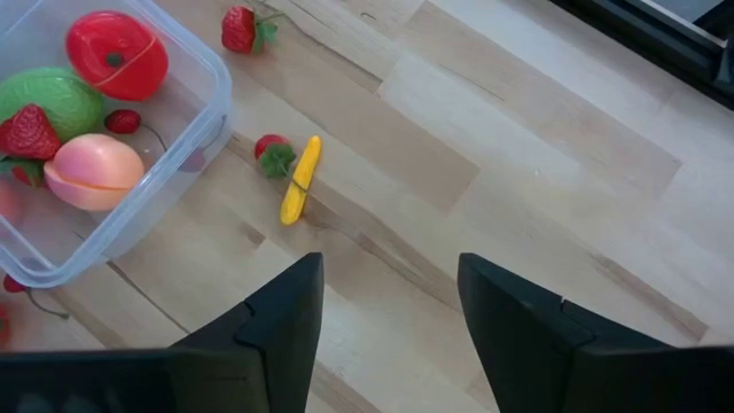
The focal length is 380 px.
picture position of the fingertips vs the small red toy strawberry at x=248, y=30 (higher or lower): lower
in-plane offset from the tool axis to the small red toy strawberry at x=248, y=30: left: 0.10 m, up: 0.08 m
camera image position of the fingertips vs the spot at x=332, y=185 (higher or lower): lower
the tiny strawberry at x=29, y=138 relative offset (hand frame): left: 0.23 m, up: 0.01 m, forward: 0.14 m
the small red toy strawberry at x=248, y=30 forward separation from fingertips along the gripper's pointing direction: 0.20 m
